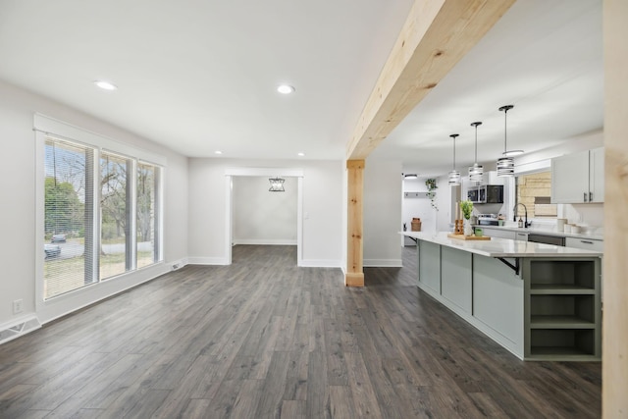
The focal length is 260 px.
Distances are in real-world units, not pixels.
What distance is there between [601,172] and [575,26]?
2.98 meters

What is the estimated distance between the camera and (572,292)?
2.27 metres

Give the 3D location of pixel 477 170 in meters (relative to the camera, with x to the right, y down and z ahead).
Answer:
(2.19, -0.53, 3.53)

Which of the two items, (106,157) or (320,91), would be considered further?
(106,157)

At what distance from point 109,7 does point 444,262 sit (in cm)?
409

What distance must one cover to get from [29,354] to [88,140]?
2435mm

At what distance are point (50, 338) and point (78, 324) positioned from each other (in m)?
0.31

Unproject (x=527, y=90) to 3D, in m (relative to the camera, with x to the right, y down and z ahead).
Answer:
(2.06, -1.14, 2.54)

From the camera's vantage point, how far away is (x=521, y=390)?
74.2 inches

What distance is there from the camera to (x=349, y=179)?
456 cm

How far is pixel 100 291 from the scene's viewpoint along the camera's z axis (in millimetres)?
3633

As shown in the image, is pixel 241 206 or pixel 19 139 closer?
pixel 19 139

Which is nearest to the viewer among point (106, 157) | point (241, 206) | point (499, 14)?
point (499, 14)

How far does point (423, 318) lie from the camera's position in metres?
3.13

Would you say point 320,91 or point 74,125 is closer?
point 320,91

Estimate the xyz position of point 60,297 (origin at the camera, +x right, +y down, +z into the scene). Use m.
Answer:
(-2.94, 1.02, 3.04)

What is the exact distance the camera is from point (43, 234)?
2838 millimetres

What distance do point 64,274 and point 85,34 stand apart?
2766 mm

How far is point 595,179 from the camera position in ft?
11.8

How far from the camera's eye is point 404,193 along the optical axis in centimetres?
931

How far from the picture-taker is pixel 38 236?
2.78 metres

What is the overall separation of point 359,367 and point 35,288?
339 cm

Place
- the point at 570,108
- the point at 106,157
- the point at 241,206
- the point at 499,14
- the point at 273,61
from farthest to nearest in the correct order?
the point at 241,206 → the point at 106,157 → the point at 570,108 → the point at 273,61 → the point at 499,14
